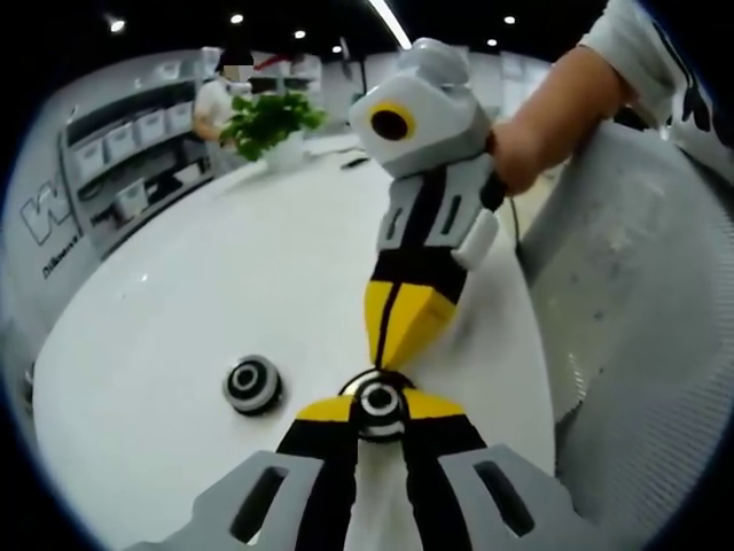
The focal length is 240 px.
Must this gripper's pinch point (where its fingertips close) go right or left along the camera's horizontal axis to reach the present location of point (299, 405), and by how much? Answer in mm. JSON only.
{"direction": "left", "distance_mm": 52}

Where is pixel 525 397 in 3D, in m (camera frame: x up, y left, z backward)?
(-0.074, -0.096, -0.123)

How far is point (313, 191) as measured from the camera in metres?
0.469

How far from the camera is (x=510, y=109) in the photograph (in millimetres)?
3539

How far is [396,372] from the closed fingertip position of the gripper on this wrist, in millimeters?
21

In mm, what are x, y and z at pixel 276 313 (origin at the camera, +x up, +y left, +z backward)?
(-28, 88, -204)

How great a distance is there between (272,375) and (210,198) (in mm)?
794

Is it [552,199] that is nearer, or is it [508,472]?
[508,472]

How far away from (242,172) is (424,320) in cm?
116.7

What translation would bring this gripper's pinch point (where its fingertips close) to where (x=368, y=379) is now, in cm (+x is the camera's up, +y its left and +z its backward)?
(0.4, 0.8, -1.6)

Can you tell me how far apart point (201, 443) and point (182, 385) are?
0.198 ft

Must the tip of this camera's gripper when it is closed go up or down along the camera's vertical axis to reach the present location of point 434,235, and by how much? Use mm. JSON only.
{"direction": "up", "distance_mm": 83}

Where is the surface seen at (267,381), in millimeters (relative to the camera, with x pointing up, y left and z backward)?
(-62, 68, -134)

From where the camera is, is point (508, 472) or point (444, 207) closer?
point (508, 472)

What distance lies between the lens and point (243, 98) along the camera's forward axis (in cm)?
53.3

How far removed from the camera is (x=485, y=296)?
19.7cm

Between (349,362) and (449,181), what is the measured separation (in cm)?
13.3

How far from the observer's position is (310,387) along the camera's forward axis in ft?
0.484

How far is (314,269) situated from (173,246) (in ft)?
1.269

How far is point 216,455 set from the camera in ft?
0.342

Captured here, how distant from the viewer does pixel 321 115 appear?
62.7 cm

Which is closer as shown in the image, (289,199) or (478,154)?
(478,154)

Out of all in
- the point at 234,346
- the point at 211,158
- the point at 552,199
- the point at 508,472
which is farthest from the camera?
the point at 211,158

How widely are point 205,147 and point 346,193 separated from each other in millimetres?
2900

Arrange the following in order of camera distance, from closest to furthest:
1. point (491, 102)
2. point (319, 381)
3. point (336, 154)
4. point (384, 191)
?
point (319, 381) < point (384, 191) < point (336, 154) < point (491, 102)

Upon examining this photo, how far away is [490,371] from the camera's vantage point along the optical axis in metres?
0.144

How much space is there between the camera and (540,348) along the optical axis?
149 millimetres
